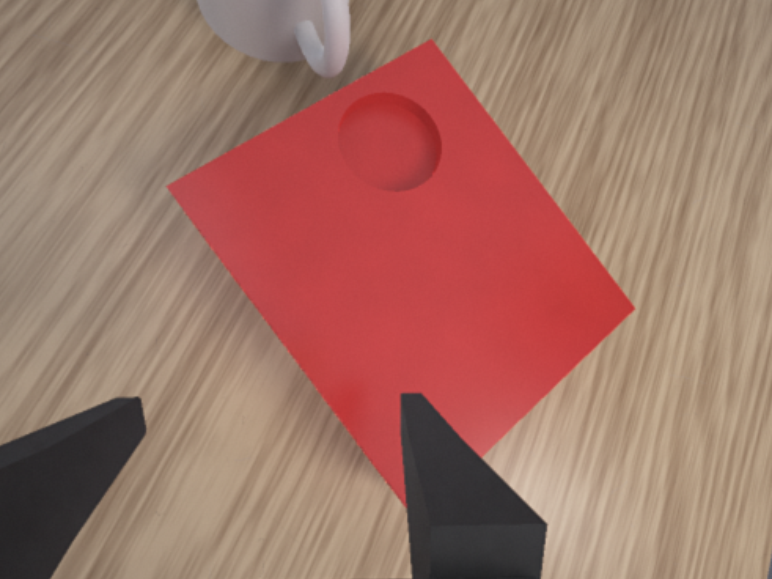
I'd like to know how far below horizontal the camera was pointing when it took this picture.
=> approx. 74°
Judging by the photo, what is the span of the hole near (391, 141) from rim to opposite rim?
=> approx. 1.7 inches
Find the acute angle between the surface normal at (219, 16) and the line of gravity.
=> approx. 89°
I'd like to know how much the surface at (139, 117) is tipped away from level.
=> approx. 0°
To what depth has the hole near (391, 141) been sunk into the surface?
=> approx. 0.3 inches
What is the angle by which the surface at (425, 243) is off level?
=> approx. 0°
